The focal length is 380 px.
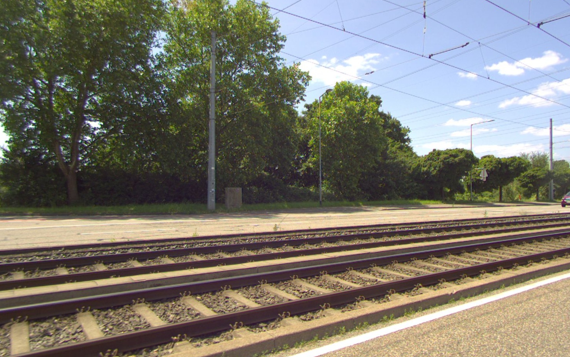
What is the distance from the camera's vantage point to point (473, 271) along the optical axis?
7240 millimetres

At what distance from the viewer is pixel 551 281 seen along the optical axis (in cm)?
619

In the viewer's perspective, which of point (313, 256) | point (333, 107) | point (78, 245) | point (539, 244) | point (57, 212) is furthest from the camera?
point (333, 107)

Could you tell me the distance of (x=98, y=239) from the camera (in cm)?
1050

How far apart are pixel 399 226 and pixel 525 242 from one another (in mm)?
4014

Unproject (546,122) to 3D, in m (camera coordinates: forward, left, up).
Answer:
(56.67, -37.97, 7.76)

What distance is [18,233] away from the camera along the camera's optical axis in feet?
38.5

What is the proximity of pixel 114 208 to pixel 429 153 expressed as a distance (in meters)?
31.6

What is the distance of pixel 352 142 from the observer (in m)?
34.1

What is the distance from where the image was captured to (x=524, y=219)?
18834mm

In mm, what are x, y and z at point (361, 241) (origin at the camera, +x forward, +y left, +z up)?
(11535, -2297, -1815)

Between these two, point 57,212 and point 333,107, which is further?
point 333,107

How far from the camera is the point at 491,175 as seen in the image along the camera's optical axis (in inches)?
1864

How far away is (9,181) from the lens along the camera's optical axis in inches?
1057

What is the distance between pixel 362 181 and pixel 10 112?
29306mm

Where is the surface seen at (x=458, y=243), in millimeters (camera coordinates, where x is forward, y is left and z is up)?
(10897, -4874, -1766)

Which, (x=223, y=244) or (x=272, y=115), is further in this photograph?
(x=272, y=115)

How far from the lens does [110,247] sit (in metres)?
8.53

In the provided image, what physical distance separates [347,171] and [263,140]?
10831mm

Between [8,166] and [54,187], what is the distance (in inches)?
124

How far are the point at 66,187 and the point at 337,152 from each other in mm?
22695

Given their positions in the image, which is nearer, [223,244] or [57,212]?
[223,244]

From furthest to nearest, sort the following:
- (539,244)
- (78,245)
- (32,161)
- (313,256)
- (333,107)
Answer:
(333,107) → (32,161) → (539,244) → (78,245) → (313,256)
